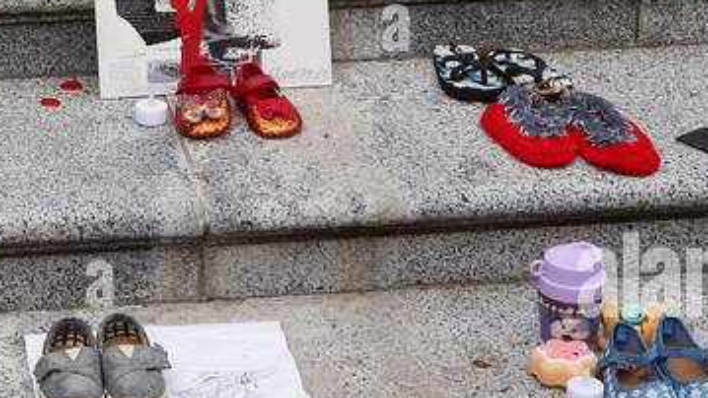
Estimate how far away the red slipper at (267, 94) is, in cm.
403.5
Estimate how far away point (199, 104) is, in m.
4.023
